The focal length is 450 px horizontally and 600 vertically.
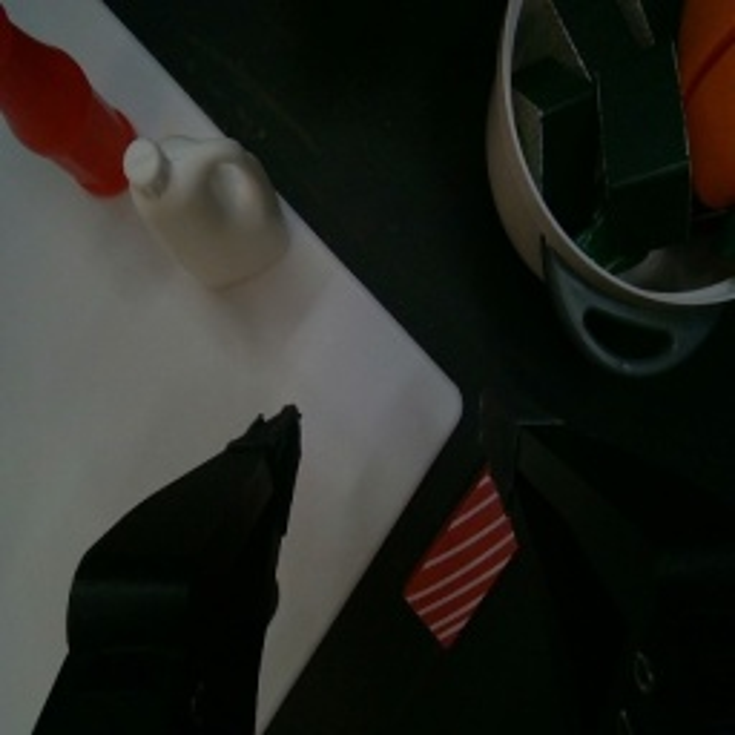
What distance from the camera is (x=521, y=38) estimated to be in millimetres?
167

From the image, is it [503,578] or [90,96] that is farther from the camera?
[503,578]

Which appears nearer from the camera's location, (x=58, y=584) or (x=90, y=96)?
(x=90, y=96)

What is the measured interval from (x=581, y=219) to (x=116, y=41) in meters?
0.212

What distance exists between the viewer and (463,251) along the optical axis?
195 mm

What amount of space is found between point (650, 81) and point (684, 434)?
11.1 centimetres

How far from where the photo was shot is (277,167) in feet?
0.661

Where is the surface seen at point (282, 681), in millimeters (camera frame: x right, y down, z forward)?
(-37, 100, 188)

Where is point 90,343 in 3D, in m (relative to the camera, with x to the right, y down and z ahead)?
(-0.124, -0.007, 0.199)

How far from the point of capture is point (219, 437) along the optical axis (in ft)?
0.637

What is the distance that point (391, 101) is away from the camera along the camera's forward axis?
0.200 meters

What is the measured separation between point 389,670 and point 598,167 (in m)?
0.164

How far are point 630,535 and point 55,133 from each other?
0.190 m

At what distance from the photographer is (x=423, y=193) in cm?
19.7

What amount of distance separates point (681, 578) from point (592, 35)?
5.77 inches

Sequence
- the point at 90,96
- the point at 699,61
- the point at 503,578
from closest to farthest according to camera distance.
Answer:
the point at 699,61, the point at 90,96, the point at 503,578

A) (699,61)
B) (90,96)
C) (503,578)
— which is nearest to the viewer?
(699,61)

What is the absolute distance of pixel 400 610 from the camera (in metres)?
0.188

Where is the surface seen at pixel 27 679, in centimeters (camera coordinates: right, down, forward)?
(-14.7, 10.1, 19.2)

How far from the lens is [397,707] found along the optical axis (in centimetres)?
18.6

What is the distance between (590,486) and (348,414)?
117mm

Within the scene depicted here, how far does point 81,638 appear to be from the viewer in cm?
6.9
